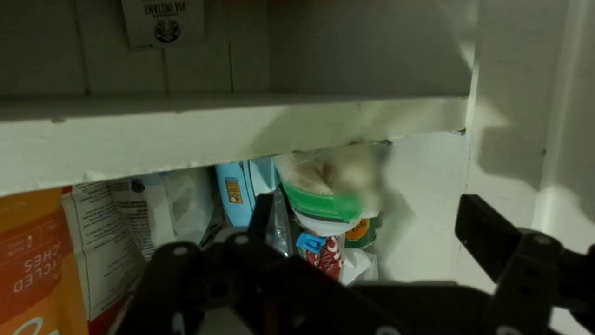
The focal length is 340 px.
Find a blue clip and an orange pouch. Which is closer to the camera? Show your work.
Blue clip: pixel (311, 242), depth: about 21.9 cm
Orange pouch: pixel (37, 270), depth: about 15.7 cm
Comparison: 15.7 < 21.9
Closer to the camera: orange pouch
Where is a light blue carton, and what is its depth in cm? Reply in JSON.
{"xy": [237, 186], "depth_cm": 23.8}
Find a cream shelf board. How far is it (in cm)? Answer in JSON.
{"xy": [223, 128], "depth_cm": 13.2}
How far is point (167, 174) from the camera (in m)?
0.23
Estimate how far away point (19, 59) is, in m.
0.32
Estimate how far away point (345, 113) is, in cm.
16.7
